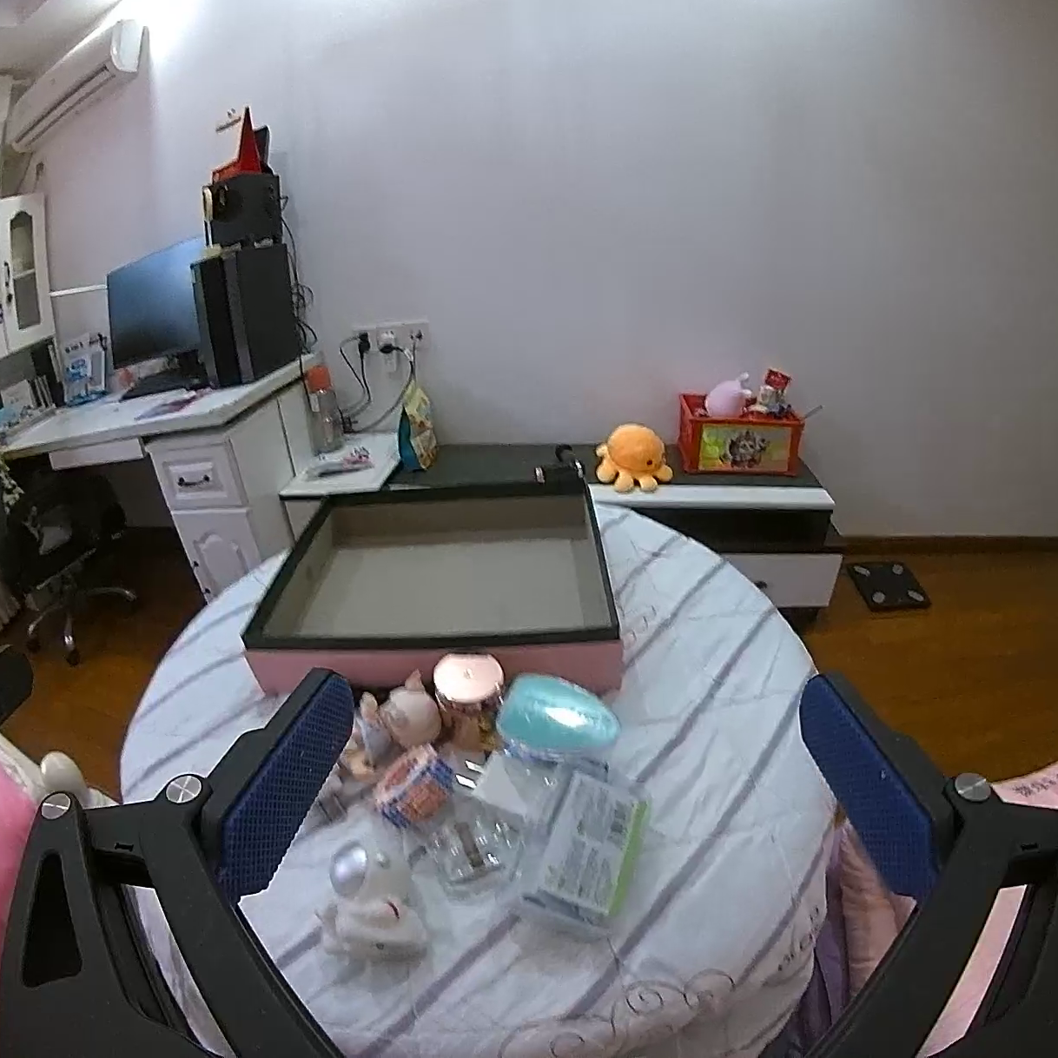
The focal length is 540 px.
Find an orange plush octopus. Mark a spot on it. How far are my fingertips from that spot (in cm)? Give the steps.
Where the fingertips would meet: pixel (577, 672), depth: about 12.9 cm
Orange plush octopus: pixel (634, 453), depth: about 131.0 cm
Ahead = object depth - fingertip depth = 131.0 - 12.9 = 118.1 cm
Right of the fingertips: about 15.0 cm
Down from the fingertips: about -21.0 cm
Straight-line distance = sqrt(ahead^2 + right^2 + down^2) = sqrt(118.1^2 + 15.0^2 + (-21.0)^2) = 120.9 cm
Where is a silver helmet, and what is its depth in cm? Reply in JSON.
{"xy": [370, 893], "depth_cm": 20.1}
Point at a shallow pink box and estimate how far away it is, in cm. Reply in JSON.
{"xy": [444, 576], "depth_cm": 49.2}
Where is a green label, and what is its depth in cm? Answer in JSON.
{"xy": [583, 845], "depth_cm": 23.0}
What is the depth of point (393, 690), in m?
0.359
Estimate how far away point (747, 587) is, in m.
0.480
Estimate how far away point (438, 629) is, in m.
0.426
